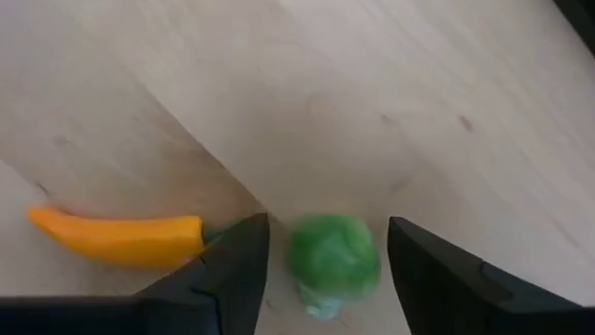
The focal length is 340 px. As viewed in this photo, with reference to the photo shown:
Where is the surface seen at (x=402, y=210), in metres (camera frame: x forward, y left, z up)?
(0.107, -0.034, -0.014)

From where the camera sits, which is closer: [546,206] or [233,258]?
[233,258]

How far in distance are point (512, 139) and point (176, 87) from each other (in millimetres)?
105

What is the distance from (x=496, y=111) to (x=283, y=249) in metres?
0.08

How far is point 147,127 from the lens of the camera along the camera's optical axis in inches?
3.95

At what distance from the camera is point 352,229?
95 millimetres

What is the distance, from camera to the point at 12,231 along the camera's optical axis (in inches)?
4.05

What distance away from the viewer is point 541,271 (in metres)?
0.11

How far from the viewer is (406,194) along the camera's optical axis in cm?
10.7

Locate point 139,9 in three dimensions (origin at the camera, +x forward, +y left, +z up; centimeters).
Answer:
(9.6, 4.5, 4.5)

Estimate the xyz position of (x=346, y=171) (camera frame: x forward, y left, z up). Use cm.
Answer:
(10.5, -1.5, -0.1)

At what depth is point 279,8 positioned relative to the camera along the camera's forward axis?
0.10 m

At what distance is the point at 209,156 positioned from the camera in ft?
0.34

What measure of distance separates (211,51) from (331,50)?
1.37 inches

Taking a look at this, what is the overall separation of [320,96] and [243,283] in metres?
0.06

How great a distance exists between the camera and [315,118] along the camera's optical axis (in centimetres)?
10.2

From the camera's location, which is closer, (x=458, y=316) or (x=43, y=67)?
(x=458, y=316)

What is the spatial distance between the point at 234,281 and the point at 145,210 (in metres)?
0.05

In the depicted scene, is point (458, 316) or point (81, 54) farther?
point (81, 54)

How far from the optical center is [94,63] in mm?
97

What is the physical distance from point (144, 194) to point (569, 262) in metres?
0.14
